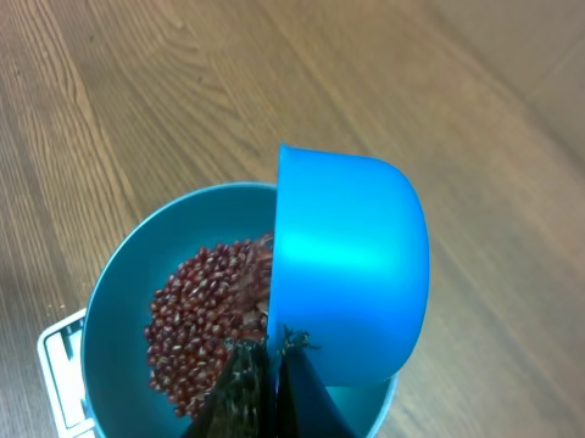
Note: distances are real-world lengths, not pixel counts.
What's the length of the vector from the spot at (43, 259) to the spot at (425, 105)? Approx. 0.374 m.
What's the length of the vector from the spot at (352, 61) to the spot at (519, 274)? Approx. 0.255 m.
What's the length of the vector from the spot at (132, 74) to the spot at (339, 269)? Approx. 0.383 m.
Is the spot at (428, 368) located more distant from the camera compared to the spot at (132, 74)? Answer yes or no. No.
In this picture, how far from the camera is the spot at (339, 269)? Approx. 0.096 m.
